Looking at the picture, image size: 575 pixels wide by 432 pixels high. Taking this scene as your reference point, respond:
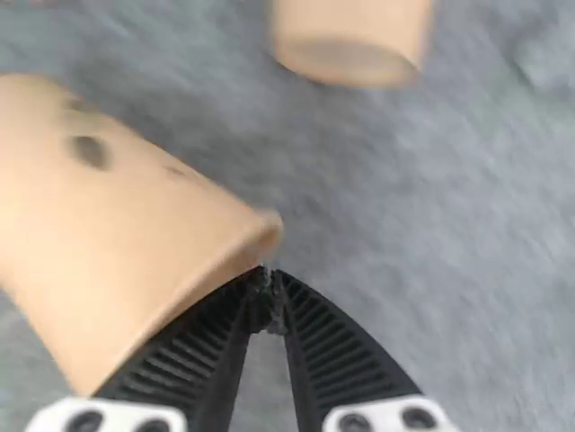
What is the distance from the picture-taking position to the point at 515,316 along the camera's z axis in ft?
0.594

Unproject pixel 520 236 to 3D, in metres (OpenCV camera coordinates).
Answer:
(0.106, 0.011, 0.183)

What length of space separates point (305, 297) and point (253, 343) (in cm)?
5.9

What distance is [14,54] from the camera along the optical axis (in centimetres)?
16.3

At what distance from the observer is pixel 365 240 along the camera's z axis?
175 millimetres

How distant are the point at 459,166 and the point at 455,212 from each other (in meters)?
0.021

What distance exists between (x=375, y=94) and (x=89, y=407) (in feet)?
0.509

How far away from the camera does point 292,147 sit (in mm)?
174

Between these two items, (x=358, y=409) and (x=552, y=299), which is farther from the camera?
(x=552, y=299)

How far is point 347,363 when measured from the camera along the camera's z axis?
0.092 m

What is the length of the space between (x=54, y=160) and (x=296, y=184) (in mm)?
91

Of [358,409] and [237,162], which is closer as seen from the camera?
[358,409]

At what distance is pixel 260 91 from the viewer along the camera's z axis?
17.3 cm

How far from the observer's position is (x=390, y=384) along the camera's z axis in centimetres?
8.5

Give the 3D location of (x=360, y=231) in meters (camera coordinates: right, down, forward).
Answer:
(0.033, 0.008, 0.175)

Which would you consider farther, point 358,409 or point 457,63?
point 457,63

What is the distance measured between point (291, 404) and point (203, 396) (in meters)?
0.098

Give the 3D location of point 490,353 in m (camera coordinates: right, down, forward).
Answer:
(0.091, 0.061, 0.179)

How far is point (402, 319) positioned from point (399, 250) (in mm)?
30

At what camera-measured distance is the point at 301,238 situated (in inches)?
6.78

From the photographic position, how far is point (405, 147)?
179 millimetres
